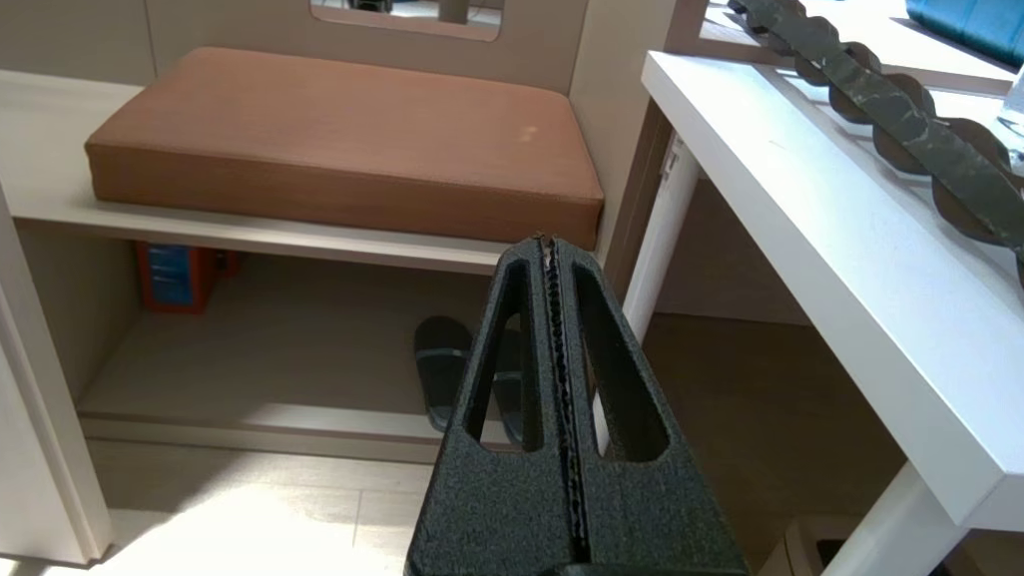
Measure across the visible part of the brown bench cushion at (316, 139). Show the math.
Real span ≈ 64.7 cm
Edge pixels: (109, 118), (593, 169)
Span in pixels = √((593 - 109)² + (169 - 118)²) = 487 px
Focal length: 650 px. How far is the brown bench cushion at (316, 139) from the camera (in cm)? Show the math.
Distance from the camera = focal length · real span / span in pixels = 650 · 64.7 / 487 = 86.4 cm
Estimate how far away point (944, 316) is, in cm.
31.3
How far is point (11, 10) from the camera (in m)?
1.073
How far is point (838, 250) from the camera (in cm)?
36.1
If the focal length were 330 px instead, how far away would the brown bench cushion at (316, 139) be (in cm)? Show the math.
Distance from the camera = focal length · real span / span in pixels = 330 · 64.7 / 487 = 43.8 cm
